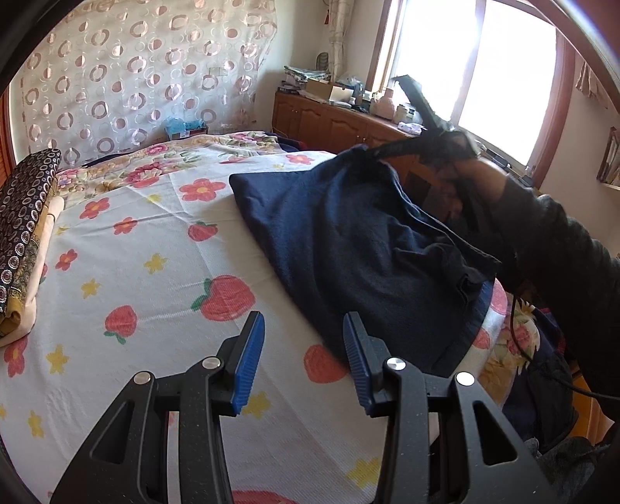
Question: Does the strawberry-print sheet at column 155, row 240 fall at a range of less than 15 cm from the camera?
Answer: no

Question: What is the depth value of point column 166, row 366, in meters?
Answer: roughly 0.135 m

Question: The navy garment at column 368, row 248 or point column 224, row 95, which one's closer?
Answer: the navy garment at column 368, row 248

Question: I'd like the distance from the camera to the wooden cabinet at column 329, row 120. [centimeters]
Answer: roughly 147.1 cm

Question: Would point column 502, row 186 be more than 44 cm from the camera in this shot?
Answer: no

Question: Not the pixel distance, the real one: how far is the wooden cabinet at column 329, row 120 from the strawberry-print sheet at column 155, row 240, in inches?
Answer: roughly 63.6 in

